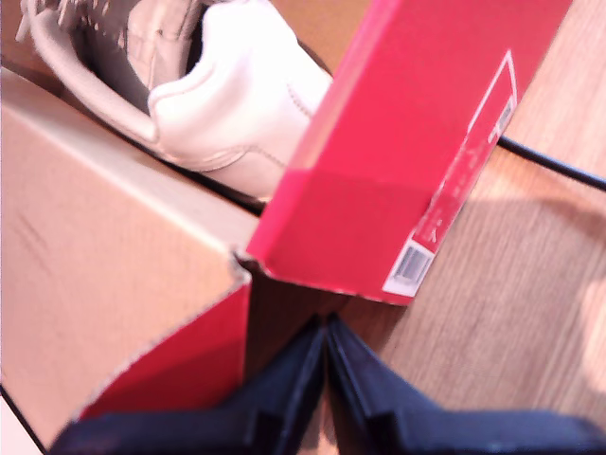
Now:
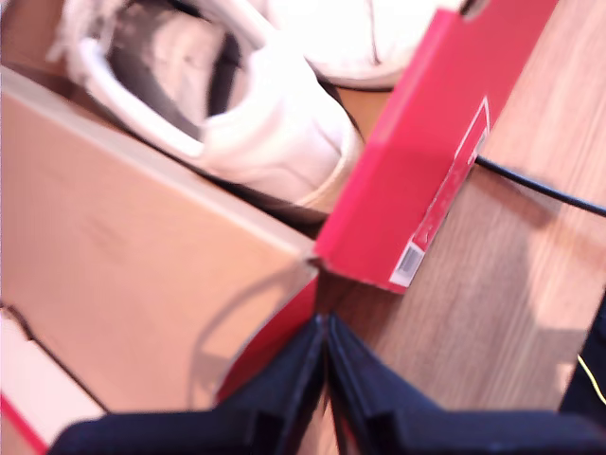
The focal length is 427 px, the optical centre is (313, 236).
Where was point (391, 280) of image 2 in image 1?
[386, 289]
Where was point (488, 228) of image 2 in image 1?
[522, 234]
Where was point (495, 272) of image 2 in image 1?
[531, 290]
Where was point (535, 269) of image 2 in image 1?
[584, 288]
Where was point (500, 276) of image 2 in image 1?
[537, 295]
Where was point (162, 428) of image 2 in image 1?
on the gripper
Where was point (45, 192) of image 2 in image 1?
out of view
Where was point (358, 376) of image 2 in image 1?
on the gripper
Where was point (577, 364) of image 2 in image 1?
out of view
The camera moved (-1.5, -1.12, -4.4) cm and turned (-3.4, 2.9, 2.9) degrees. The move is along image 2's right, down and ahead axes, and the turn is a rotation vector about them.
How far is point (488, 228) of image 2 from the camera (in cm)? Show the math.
Match in image 1: (522, 234)
Lens distortion: small
Without the rotation = (522, 234) rotated by (3.4, -2.9, -2.9) degrees = (495, 199)
Parallax in y = 199 - 228 = -29 px
Pixels from centre = 199 - 236 = -37 px
Depth = (focal length * move down - pixels from centre * move ahead) / parallax = (427 * (-1.12) - (-37) * (-4.4)) / (-29) = (-478.24 - 162.8) / (-29) = -641.04 / (-29) = 22.1 cm
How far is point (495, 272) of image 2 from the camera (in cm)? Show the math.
Match in image 1: (531, 290)
Lens distortion: small
Without the rotation = (531, 290) rotated by (3.4, -2.9, -2.9) degrees = (505, 253)
Parallax in y = 253 - 272 = -19 px
Pixels from centre = 253 - 236 = 17 px
Depth = (focal length * move down - pixels from centre * move ahead) / parallax = (427 * (-1.12) - 17 * (-4.4)) / (-19) = (-478.24 - (-74.8)) / (-19) = -403.44 / (-19) = 21.2 cm
